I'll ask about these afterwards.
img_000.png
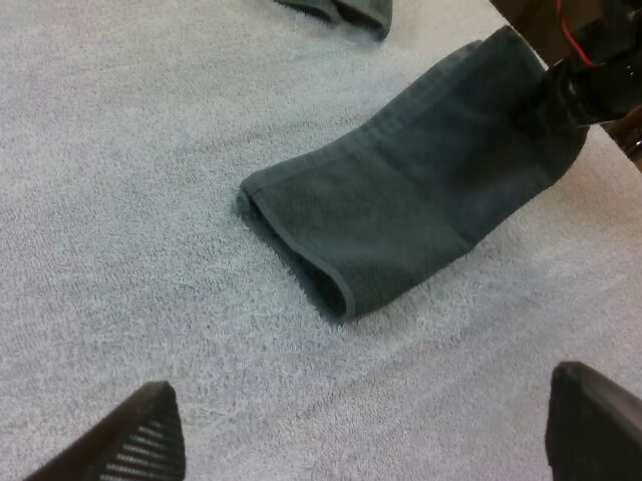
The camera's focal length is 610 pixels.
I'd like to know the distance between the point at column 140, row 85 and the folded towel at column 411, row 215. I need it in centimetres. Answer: about 20.3 centimetres
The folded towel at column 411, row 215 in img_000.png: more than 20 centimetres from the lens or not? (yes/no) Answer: yes
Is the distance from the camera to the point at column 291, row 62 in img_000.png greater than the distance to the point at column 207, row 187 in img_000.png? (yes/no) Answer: yes
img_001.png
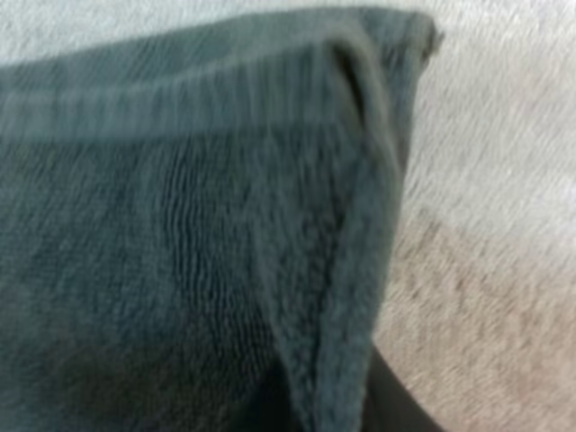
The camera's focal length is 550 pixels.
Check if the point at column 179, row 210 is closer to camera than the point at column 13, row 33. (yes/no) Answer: yes
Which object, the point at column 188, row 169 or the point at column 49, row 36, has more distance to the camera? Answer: the point at column 49, row 36
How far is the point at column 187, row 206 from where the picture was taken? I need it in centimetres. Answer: about 12.3 centimetres
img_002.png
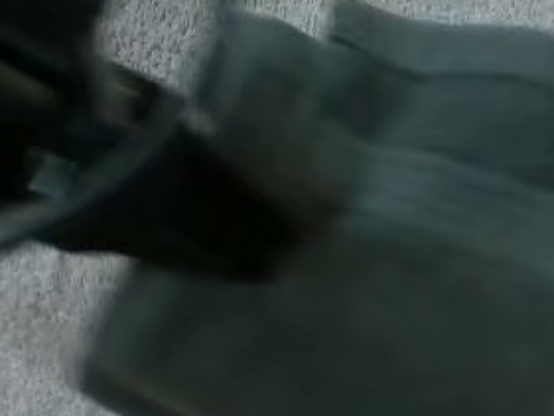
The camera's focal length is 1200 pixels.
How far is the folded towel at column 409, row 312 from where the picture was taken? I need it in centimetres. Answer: about 38.7 centimetres
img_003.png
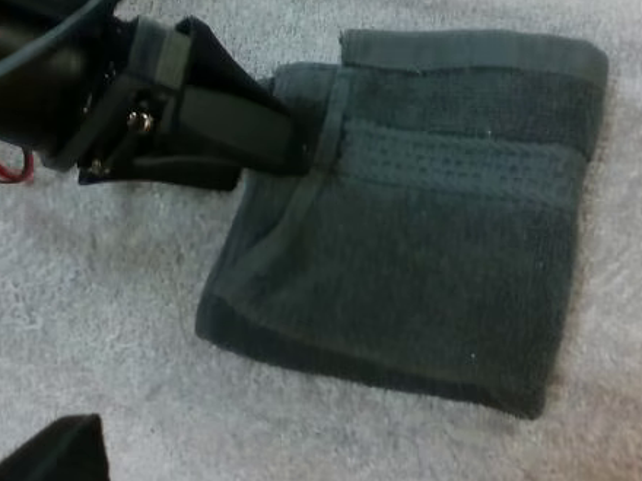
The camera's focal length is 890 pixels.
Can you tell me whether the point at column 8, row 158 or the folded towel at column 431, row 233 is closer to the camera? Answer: the folded towel at column 431, row 233
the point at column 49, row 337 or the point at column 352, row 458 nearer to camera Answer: the point at column 352, row 458
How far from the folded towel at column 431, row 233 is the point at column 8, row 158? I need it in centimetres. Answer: about 23.6 centimetres
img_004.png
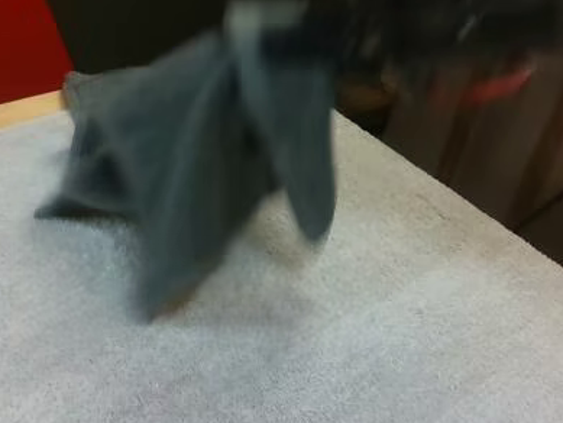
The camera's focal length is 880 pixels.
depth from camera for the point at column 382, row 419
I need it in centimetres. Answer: about 54.0 centimetres
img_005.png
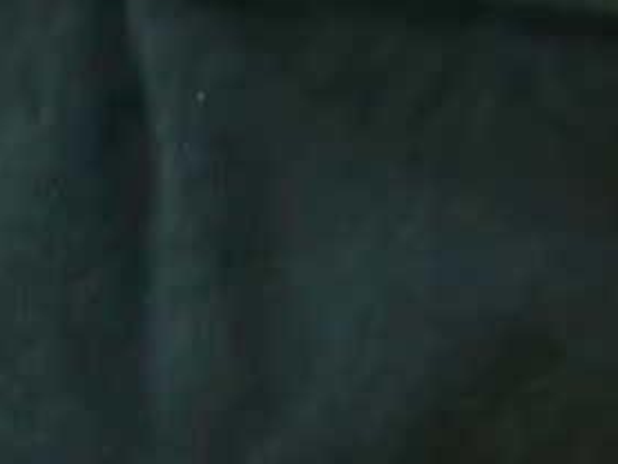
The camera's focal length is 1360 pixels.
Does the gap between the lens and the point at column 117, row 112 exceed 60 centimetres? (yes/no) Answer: no
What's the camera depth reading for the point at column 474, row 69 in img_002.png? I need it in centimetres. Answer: about 41.2 centimetres
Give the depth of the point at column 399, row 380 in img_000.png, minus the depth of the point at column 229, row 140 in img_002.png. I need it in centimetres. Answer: -5.4 centimetres
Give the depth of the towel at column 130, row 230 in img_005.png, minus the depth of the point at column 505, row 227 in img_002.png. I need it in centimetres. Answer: -10.2 centimetres
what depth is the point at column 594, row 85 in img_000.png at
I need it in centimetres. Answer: about 37.6 centimetres
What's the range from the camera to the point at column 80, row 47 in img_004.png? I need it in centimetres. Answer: about 118.4 centimetres
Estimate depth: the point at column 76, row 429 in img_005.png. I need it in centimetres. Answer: about 27.8 centimetres
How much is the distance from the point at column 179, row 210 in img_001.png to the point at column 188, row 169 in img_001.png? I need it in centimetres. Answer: about 1.0 centimetres
